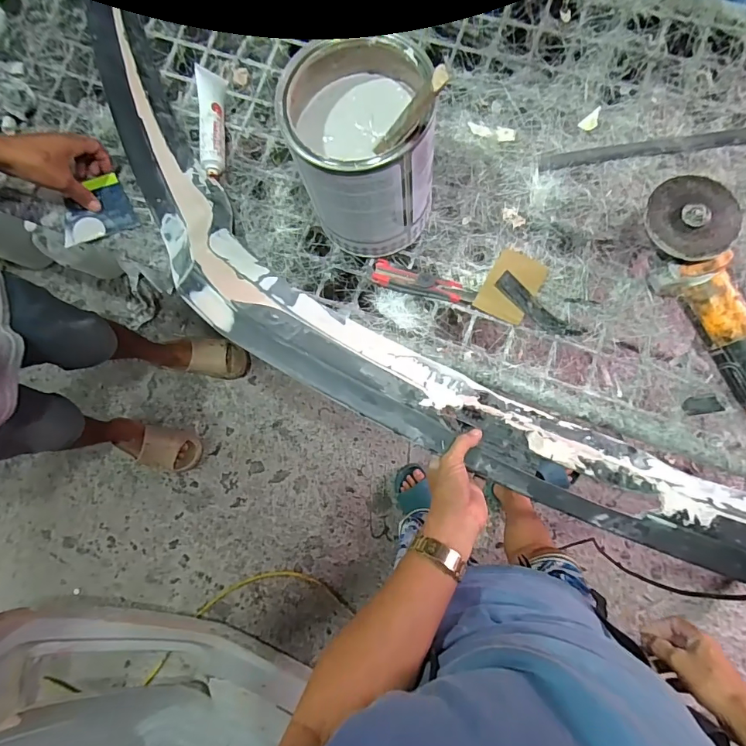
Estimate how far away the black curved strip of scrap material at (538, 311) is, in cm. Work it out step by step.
Edges: (501, 274), (580, 335)
Actual size across the line of sight ≈ 13.3 cm
Apparent size = √((580 - 501)² + (335 - 274)²) = 100 px
Focal length ≈ 440 px
Depth = focal length × actual size / apparent size = 440 × 13.3 / 100 = 58.5 cm
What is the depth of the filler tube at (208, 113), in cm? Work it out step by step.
Edges: (208, 69), (215, 176)
Actual size across the line of sight ≈ 16.4 cm
Apparent size = √((215 - 208)² + (176 - 69)²) = 107 px
Depth = focal length × actual size / apparent size = 440 × 16.4 / 107 = 67.4 cm
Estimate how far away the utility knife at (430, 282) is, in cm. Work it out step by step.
Edges: (372, 269), (473, 301)
Actual size across the line of sight ≈ 14.7 cm
Apparent size = √((473 - 372)² + (301 - 269)²) = 106 px
Depth = focal length × actual size / apparent size = 440 × 14.7 / 106 = 61.0 cm
